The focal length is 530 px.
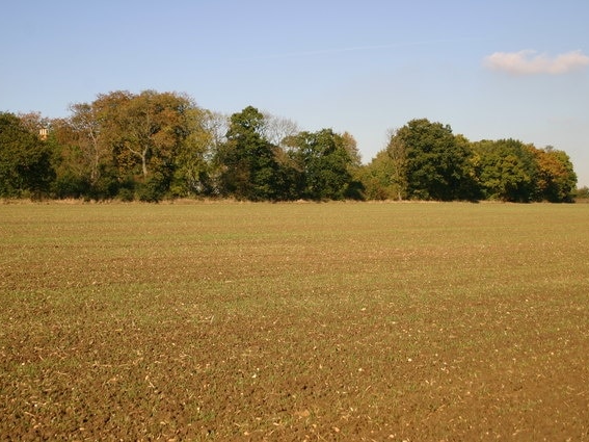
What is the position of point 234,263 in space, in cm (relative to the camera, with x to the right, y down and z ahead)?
(-197, 139, 1738)

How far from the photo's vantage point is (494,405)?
6387 millimetres

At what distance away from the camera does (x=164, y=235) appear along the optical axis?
85.3ft

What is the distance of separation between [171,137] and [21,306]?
2321 inches

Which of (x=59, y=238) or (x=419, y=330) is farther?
(x=59, y=238)

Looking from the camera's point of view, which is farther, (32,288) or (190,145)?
(190,145)

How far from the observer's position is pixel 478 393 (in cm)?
670

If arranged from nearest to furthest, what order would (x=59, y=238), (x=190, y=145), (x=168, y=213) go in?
1. (x=59, y=238)
2. (x=168, y=213)
3. (x=190, y=145)

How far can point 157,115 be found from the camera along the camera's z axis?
220 feet

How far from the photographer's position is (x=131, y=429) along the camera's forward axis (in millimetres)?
5538

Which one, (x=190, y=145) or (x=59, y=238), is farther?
(x=190, y=145)

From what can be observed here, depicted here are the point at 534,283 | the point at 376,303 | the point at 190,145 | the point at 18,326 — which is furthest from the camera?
the point at 190,145

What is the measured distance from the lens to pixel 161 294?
482 inches

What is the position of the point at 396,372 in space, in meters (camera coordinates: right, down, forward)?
(1.40, 2.08, 7.36)

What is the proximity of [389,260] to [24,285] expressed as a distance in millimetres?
11618

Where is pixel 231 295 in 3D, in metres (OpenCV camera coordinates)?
(-1.47, 1.73, 12.35)

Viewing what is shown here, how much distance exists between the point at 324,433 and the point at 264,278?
9312 millimetres

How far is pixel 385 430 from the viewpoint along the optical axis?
18.7 feet

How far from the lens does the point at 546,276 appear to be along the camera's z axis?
16113 mm

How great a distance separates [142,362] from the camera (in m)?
7.52

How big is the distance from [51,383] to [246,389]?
245 centimetres

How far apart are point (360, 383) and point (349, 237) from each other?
20.4m

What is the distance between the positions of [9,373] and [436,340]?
6.44 metres
